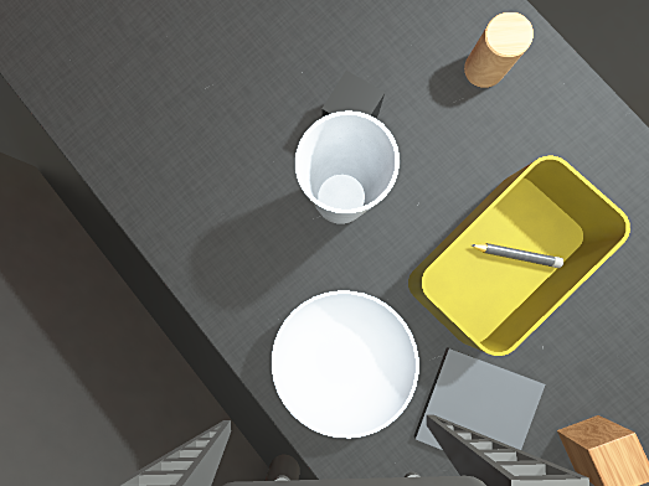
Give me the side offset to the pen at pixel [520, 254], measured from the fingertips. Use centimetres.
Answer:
21 cm to the right.
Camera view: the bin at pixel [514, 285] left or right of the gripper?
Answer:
Right.
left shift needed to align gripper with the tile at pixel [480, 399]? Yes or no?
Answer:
No.
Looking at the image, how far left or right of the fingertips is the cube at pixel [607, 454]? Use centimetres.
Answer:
26 cm to the right.
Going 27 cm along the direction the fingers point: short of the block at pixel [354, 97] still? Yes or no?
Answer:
No.
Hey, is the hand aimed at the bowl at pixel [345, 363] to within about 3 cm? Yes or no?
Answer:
No.
